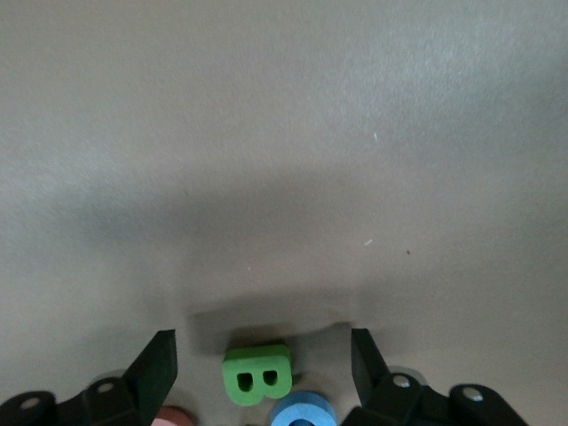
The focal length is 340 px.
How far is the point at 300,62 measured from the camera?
13.8cm

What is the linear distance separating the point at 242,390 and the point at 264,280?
53 mm

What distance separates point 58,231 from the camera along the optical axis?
0.154 metres

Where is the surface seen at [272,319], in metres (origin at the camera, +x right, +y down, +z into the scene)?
(-0.006, 0.048, 0.157)

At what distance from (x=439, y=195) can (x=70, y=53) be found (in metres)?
0.165

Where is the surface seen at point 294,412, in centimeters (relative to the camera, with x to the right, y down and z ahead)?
(0.4, 9.2, 15.9)

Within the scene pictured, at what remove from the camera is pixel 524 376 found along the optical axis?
6.22 inches

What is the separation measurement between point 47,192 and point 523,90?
20.6 centimetres

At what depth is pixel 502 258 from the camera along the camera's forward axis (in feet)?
0.488

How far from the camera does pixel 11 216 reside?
15.3cm

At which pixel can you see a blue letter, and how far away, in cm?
(303,412), 15.9 cm

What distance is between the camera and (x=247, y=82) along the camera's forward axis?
5.51 inches

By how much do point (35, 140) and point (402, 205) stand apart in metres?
0.161

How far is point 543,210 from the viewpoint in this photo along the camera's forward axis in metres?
0.145

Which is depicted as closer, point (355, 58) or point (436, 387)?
point (355, 58)

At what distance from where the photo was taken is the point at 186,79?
0.461 feet

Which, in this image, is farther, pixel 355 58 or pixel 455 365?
pixel 455 365
